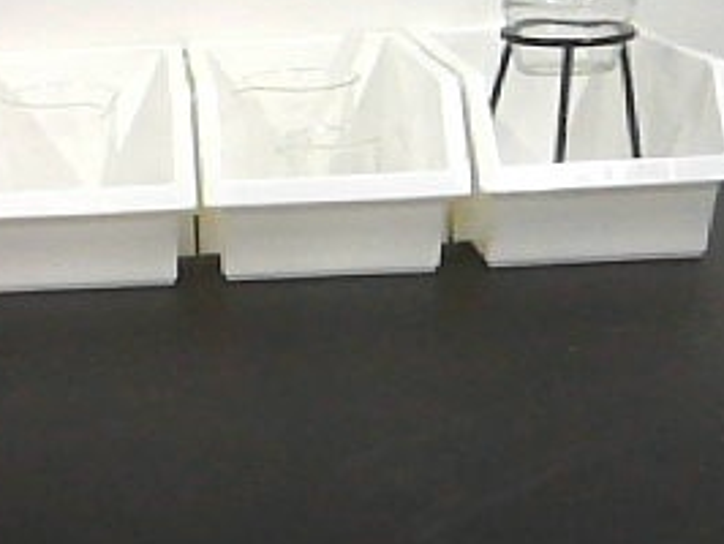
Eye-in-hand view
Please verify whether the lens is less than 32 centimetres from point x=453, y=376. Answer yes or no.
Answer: No
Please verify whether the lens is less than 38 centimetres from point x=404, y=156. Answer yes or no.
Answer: No
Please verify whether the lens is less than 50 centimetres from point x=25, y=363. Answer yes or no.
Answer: No
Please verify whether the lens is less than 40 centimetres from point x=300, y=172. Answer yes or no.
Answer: No
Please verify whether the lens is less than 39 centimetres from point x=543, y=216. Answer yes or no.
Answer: No
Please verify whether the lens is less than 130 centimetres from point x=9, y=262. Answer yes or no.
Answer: Yes
